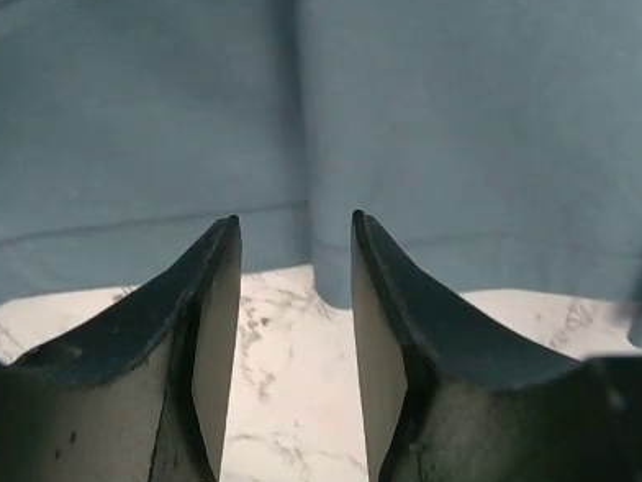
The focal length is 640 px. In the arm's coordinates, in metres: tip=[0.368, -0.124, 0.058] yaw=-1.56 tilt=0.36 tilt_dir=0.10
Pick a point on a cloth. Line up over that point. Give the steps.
Cloth: at (485, 0)
Going straight down, the gripper lands at: (300, 137)
Error right in the picture ≈ 0.048 m
Error up in the picture ≈ 0.040 m
Picture right, in the arm's axes = (cos(yaw), sin(yaw)) = (cos(-1.56), sin(-1.56)) = (0.011, -1.000)
Picture up, in the arm's axes = (-sin(yaw), cos(yaw)) = (1.000, 0.011)
Move = error right * picture right + error up * picture up = 0.048 * (0.011, -1.000) + 0.040 * (1.000, 0.011) = (0.041, -0.048) m
Target = tip + move = (0.368, -0.124) + (0.041, -0.048) = (0.409, -0.172) m
Length of the move = sqrt(0.041^2 + (-0.048)^2) = 0.063 m
Already lined up (within 0.02 m)? 0.063 >= 0.02, so no
